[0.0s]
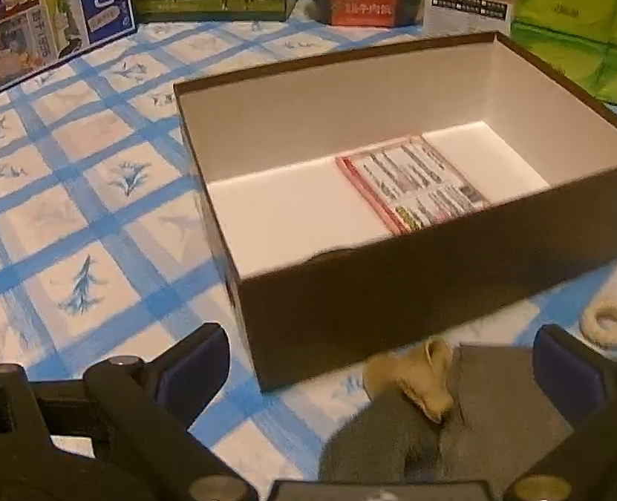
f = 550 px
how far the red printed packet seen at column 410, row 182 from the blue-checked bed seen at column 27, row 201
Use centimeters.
I get 39.9 cm.
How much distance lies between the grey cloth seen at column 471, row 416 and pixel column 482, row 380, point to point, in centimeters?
Estimated: 2.8 cm.
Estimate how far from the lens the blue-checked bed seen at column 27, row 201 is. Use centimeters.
53.3 cm or so.
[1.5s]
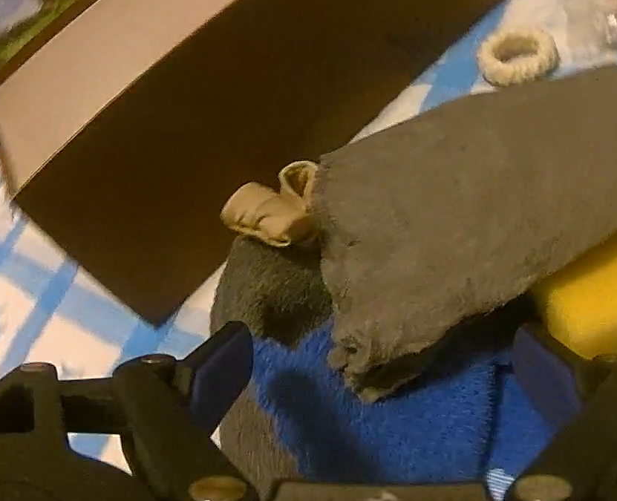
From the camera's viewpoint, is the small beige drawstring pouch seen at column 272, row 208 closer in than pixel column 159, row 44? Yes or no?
Yes
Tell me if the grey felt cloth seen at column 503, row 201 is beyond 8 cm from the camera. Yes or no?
Yes
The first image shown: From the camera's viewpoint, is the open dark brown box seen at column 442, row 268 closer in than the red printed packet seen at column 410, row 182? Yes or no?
Yes
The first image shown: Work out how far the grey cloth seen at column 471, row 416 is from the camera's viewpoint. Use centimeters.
30.9 cm, roughly.
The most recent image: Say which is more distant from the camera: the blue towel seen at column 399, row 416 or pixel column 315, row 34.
I'd go with pixel column 315, row 34.
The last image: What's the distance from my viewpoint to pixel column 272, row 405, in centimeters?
18.2 cm or so.
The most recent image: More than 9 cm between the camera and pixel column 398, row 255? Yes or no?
Yes
